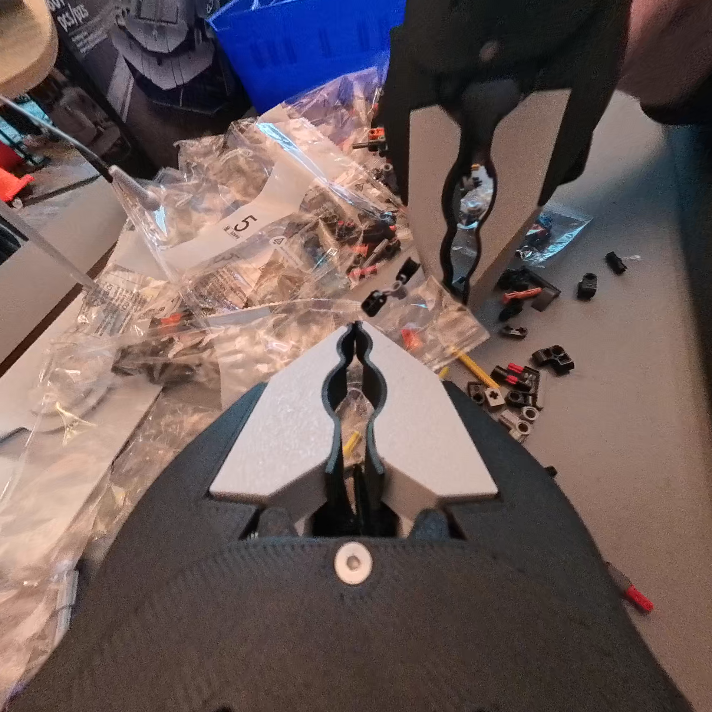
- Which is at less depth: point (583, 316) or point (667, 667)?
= point (667, 667)
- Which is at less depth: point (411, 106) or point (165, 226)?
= point (411, 106)
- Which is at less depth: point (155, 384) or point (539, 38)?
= point (539, 38)
